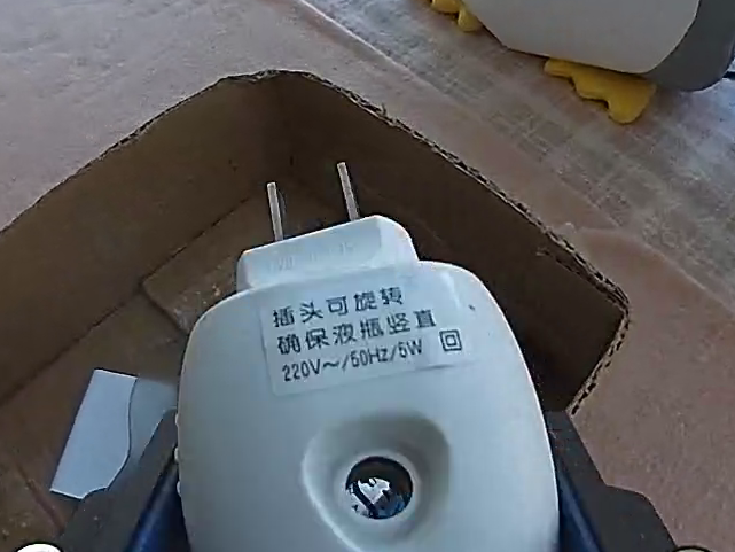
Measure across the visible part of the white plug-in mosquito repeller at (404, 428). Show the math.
True span ≈ 4.9 cm
Endpoints: (179, 485), (537, 396)
Apparent span = √((537 − 179)² + (485 − 396)²) = 369 px
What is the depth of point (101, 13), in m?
0.397
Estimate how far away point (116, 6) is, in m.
0.399
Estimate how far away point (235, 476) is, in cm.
8.2
